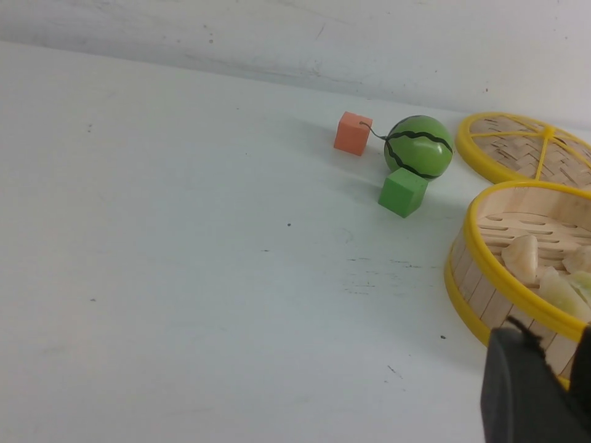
If I'm looking through this camera, how far away is point 133,296?

17.0 inches

What distance separates point 420,200 from the camera?

23.2 inches

How distant is point 396,157 from point 133,296?

12.6 inches

Find the distance between point 52,31 and the camera.

30.7 inches

Let me know the depth of point 396,157.

24.0 inches

